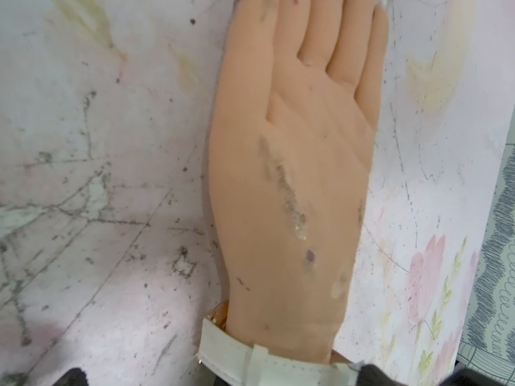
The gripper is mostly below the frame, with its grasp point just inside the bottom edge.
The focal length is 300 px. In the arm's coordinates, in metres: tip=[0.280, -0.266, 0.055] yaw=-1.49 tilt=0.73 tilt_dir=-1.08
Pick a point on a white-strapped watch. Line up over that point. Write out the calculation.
White-strapped watch: pixel (302, 384)
Going straight down, the gripper lands at: (161, 328)
Offset right in the picture ≈ 0.031 m
Offset up in the picture ≈ -0.012 m
Picture right, in the arm's axes = (cos(yaw), sin(yaw)) = (cos(-1.49), sin(-1.49)) = (0.081, -0.997)
Picture up, in the arm's axes = (-sin(yaw), cos(yaw)) = (0.997, 0.081)
Move = offset right · picture right + offset up · picture up = 0.031 · (0.081, -0.997) + (-0.012) · (0.997, 0.081) = (-0.009, -0.032) m
Goal = tip + move = (0.280, -0.266) + (-0.009, -0.032) = (0.271, -0.298) m
Distance to move = √((-0.009)² + (-0.032)²) = 0.033 m
Already lined up (within 0.02 m)? 0.033 ≥ 0.02, so no
